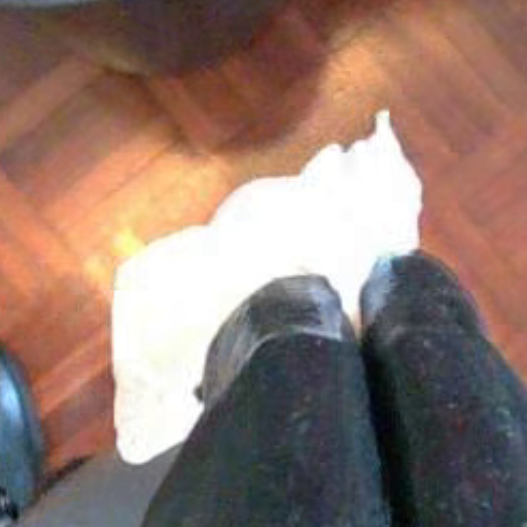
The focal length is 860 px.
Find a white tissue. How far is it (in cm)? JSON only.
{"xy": [332, 218], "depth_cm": 10.9}
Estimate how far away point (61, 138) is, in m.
0.65
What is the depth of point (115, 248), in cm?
65.8
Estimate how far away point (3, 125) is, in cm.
64.5
